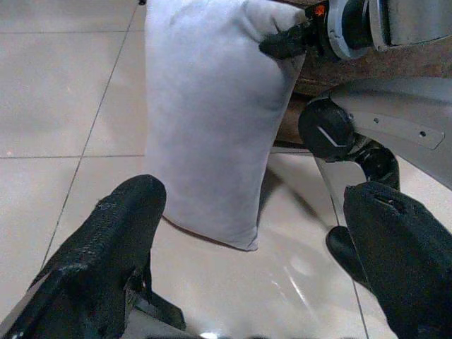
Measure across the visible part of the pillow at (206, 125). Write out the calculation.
Real size ≈ 20.4 cm
Opposite edges: (148, 125), (279, 125)
Apparent size = 279 - 148 = 131 px
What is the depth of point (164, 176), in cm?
48.8
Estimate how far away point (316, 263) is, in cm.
59.3
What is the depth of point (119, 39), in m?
0.93
